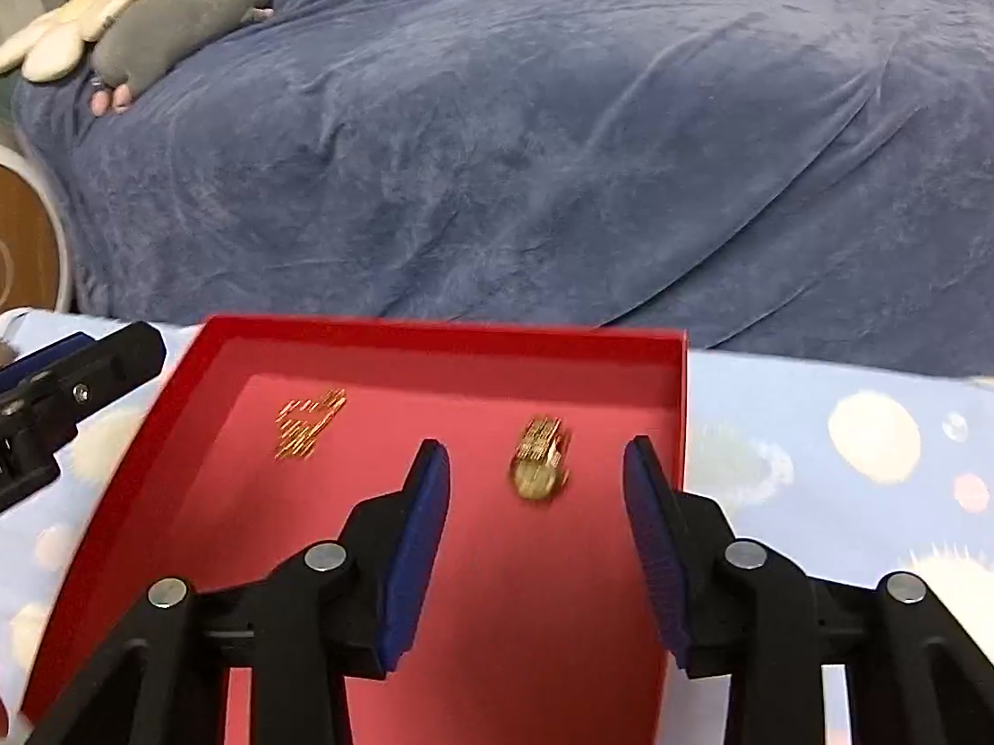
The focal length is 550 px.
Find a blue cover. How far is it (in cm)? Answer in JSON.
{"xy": [764, 59], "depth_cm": 53.2}
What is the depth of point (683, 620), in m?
0.067
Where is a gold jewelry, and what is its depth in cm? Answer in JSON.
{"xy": [535, 471], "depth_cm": 20.9}
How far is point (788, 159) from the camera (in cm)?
55.6
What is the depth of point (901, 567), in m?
0.165
